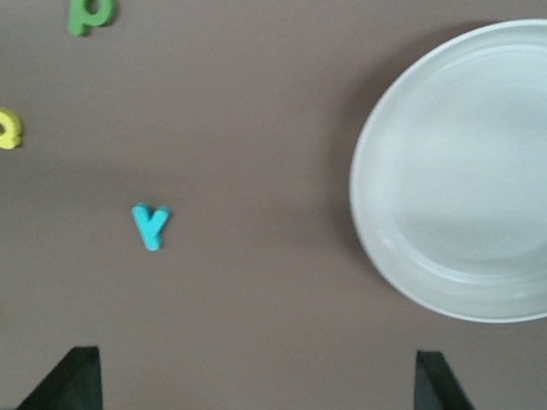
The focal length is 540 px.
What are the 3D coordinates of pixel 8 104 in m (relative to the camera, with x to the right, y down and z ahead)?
(-0.177, -0.068, 0.360)

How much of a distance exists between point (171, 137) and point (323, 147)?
0.101 meters

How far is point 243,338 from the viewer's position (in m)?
0.418

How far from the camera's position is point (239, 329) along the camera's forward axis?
0.414m

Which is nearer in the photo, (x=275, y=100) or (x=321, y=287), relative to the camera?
(x=275, y=100)

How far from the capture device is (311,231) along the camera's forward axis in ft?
1.228

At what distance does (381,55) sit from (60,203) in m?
0.245

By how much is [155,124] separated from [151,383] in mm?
217

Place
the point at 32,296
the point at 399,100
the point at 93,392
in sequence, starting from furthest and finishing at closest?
the point at 32,296 → the point at 399,100 → the point at 93,392

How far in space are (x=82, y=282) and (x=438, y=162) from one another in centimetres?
27.4

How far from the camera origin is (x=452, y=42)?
28.7cm

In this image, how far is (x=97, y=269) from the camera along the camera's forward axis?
0.406m

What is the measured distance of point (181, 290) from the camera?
40.6 centimetres

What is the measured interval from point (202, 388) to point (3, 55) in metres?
0.287

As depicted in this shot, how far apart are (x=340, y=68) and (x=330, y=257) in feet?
0.439

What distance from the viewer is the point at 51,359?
1.465 feet

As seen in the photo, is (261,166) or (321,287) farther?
(321,287)

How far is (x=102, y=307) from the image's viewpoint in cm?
42.0

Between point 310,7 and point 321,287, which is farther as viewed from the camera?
point 321,287

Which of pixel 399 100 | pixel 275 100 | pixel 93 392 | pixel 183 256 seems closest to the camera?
pixel 93 392

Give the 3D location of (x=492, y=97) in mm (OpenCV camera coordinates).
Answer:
(134, -66, 317)

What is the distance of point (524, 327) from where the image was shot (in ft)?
1.270

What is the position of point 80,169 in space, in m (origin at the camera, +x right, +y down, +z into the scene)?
(-0.133, -0.025, 0.374)
